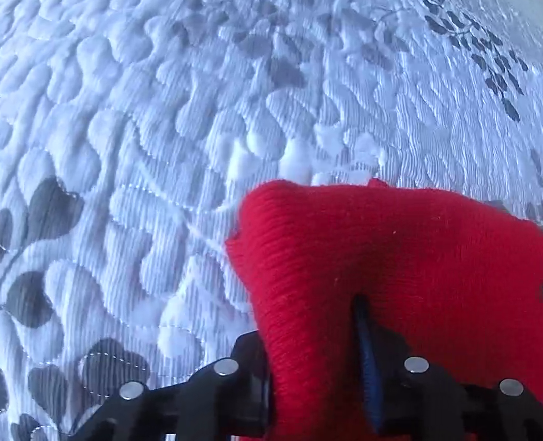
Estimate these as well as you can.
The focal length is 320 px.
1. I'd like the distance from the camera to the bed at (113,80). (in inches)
4.9 inches
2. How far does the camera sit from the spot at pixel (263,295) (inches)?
3.8 inches
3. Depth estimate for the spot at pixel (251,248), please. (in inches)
4.1 inches
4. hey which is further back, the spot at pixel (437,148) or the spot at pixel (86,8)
the spot at pixel (437,148)
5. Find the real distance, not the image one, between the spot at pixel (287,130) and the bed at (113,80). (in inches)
3.5 inches
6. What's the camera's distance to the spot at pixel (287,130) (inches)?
5.8 inches
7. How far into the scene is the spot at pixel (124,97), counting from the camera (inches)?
4.9 inches
